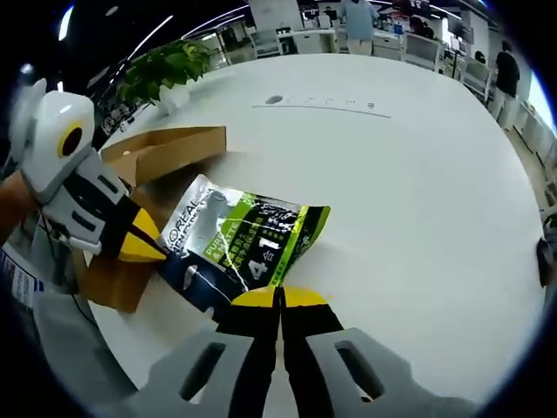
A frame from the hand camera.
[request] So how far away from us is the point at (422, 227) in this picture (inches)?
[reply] ~6.0 in
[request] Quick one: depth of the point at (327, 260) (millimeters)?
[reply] ~162 mm
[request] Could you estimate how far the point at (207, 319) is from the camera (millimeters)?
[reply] ~151 mm
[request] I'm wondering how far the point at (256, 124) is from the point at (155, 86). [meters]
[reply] ~0.414 m
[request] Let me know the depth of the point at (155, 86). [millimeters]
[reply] ~384 mm
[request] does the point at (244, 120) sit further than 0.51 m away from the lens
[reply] No
